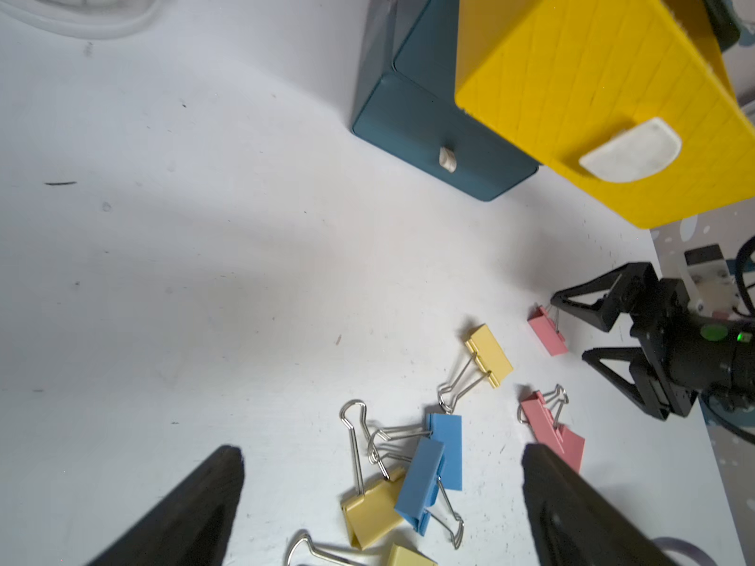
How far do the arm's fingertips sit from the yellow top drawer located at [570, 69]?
15 centimeters
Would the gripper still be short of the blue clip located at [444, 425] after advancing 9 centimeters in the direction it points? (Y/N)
Y
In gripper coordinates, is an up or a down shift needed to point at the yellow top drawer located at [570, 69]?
up
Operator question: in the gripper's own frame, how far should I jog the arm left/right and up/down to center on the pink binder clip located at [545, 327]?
19 centimeters right and 13 centimeters down
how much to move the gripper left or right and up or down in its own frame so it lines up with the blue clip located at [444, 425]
5 centimeters right and 13 centimeters down
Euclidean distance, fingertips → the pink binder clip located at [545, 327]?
33 centimeters
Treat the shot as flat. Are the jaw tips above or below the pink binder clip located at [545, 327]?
below
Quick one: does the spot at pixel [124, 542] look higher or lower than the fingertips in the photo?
lower
